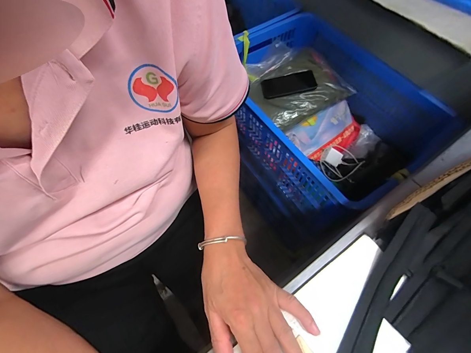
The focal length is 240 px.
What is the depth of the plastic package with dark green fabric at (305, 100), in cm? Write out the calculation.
Opposite edges: (273, 43), (331, 105)
Real size: about 28.6 cm
Size in the image = sqrt((331 - 273)^2 + (105 - 43)^2) = 85 px
Distance from the camera = focal length * real size / size in the image = 240 * 28.6 / 85 = 80.8 cm
